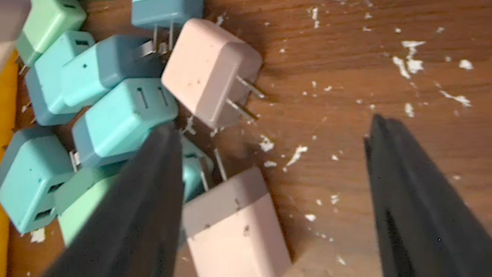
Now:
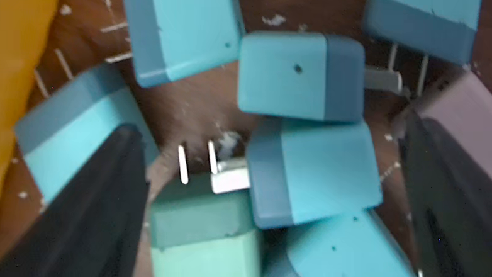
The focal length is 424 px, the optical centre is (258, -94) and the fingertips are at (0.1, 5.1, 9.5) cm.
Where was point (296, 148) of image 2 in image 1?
[92, 113]
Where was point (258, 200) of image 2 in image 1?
[80, 154]
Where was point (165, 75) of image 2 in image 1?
[49, 111]
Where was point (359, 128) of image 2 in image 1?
[121, 84]
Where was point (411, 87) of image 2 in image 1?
[166, 47]
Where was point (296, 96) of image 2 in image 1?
[87, 82]
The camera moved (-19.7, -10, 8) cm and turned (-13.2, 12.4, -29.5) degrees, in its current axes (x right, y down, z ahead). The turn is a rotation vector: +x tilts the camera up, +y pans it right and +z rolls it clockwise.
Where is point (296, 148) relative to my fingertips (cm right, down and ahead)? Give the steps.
Match in image 1: (92, 113)
Lens distortion: small
With the camera's turn undone = (92, 113) rotated by (13.2, -12.4, 29.5) degrees = (-74, -111)
Shift in x = -74 - 296 = -370 px
Pixels from centre = -74 - 258 = -332 px
Depth = (focal length · move right - pixels from centre · move ahead) / shift = (424 · (-19.7) - (-332) · 8) / (-370) = (-8352.8 - (-2656)) / (-370) = -5696.8 / (-370) = 15.4 cm
Right of the camera ≈ 1.3 cm
Down from the camera ≈ 8.2 cm
Offset = (right, down, depth) - fingertips = (1.3, 8.2, 15.4) - (0.1, 5.1, 9.5) = (1.2, 3.1, 5.9) cm
Between the fingers? no
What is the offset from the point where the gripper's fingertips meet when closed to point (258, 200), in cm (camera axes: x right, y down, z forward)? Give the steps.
Match in image 1: (80, 154)
Lens distortion: small
With the camera's turn undone = (80, 154) rotated by (13.2, -12.4, 29.5) degrees = (-104, -80)
Shift in x = -104 - 258 = -362 px
Pixels from centre = -104 - 258 = -362 px
Depth = (focal length · move right - pixels from centre · move ahead) / shift = (424 · (-19.7) - (-362) · 8) / (-362) = (-8352.8 - (-2896)) / (-362) = -5456.8 / (-362) = 15.1 cm
Right of the camera ≈ 0.0 cm
Down from the camera ≈ 9.8 cm
Offset = (right, down, depth) - fingertips = (0.0, 9.8, 15.1) - (0.1, 5.1, 9.5) = (-0.1, 4.7, 5.6) cm
Between the fingers? no
